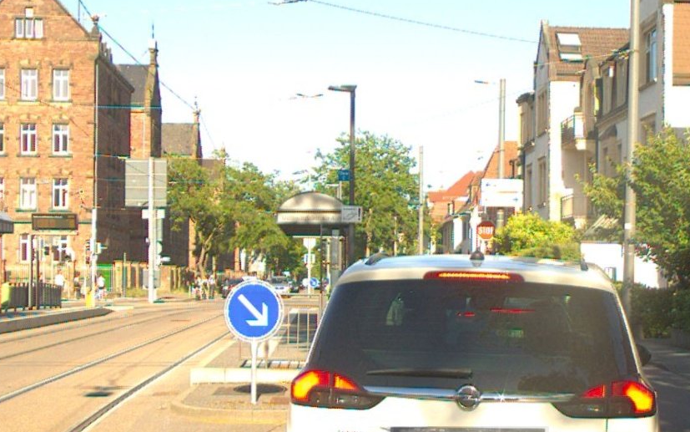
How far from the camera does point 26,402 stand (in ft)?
54.8

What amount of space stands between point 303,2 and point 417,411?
53.1 ft

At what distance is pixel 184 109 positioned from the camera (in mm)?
34674

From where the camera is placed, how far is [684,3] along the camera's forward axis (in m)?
49.7

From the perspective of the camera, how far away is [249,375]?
17.7 meters

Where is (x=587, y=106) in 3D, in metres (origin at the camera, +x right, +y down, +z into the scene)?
(11.94, -5.13, 66.02)

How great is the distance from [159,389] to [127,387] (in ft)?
2.53

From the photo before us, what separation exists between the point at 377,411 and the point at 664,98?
45.5 m

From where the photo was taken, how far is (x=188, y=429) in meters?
13.7

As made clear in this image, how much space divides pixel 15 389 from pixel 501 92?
43381 mm

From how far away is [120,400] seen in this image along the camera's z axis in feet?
56.1

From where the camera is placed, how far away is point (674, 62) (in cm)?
4962

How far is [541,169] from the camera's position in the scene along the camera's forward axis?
7009cm

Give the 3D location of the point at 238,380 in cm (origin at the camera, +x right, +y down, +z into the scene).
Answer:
(-139, 205, 1768)

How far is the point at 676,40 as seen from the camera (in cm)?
4966

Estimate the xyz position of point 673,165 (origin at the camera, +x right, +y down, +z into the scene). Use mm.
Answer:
(8295, -1219, 33725)
